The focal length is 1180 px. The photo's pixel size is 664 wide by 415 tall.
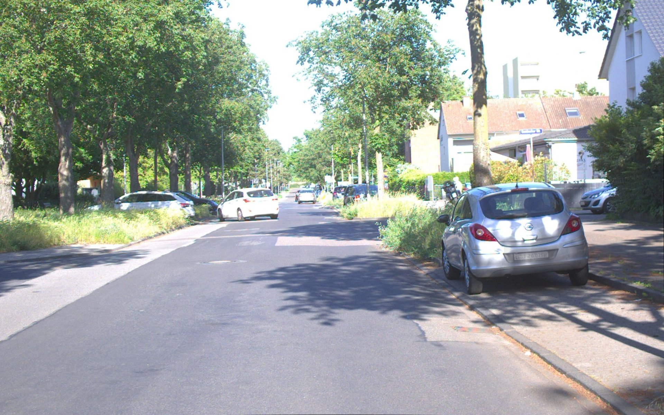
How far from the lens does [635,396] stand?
866 cm

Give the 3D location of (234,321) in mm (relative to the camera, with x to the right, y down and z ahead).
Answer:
(-1064, 1313, 13318)

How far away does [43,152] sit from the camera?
62.4 metres

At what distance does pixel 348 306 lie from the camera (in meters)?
15.0

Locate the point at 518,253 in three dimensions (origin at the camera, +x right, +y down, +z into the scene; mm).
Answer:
(2531, 669, 15917)

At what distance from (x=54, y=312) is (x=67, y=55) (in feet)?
54.8

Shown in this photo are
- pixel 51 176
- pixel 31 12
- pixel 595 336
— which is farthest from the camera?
pixel 51 176

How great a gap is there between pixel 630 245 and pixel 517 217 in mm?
7034

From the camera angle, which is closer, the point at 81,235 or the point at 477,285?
the point at 477,285

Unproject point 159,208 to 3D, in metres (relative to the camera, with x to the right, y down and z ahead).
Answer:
(-6.07, 0.19, 42.22)

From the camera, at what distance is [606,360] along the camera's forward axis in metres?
10.4

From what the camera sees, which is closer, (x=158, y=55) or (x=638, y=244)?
(x=638, y=244)

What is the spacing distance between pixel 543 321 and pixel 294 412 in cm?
604

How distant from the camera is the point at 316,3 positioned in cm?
2447

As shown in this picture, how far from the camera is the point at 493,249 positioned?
52.6 feet

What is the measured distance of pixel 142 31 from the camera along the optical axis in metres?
38.4

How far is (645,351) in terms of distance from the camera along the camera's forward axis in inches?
421

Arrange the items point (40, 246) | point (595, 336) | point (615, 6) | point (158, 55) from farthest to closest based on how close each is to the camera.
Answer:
point (158, 55), point (40, 246), point (615, 6), point (595, 336)

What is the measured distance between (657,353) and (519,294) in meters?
5.91

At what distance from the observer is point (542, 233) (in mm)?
15990

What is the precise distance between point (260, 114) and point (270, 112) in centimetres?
184

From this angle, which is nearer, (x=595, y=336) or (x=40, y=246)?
(x=595, y=336)

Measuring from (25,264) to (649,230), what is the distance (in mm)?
13857
